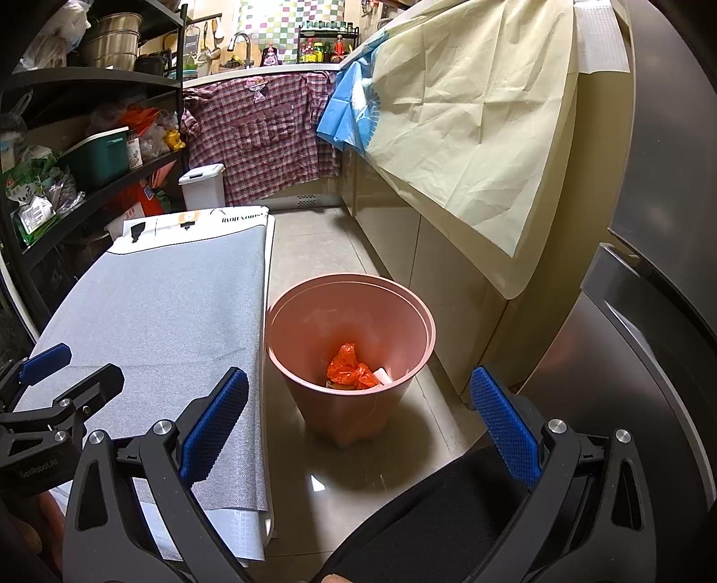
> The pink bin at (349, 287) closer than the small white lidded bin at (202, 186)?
yes
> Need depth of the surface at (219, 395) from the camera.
The distance from the camera to the surface at (219, 395) is 0.085 metres.
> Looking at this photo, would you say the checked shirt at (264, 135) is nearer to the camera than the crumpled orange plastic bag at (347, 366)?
no
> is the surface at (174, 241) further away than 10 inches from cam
yes
